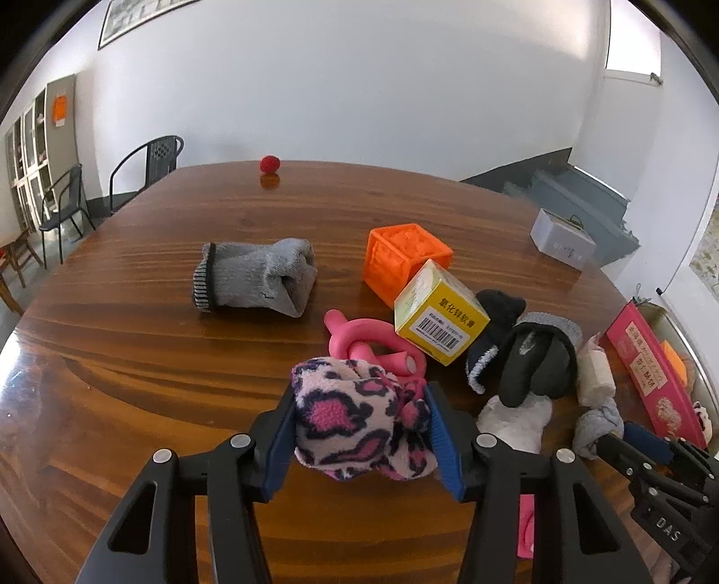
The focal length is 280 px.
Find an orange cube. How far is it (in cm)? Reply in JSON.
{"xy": [398, 250], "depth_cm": 20.8}
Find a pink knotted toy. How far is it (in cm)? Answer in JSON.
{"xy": [350, 337], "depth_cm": 17.0}
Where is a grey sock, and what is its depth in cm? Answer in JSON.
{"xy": [273, 276], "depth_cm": 17.6}
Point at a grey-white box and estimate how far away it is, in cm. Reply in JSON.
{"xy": [557, 238], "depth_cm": 36.4}
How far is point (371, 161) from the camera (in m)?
1.595
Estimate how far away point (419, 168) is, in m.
1.615
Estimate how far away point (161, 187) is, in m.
0.414
